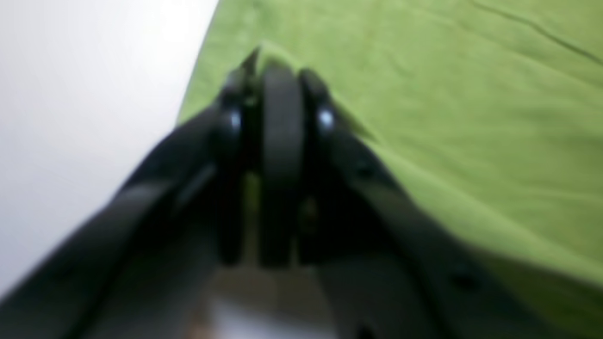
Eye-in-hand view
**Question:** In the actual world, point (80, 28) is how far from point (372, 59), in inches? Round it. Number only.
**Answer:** 5

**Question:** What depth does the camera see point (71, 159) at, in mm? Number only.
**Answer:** 179

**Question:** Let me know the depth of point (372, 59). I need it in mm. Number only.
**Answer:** 233

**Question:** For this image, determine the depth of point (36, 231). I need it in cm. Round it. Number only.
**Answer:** 17

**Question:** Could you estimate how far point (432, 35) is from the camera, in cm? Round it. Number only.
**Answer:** 25

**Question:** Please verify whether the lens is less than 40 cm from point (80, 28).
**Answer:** Yes.

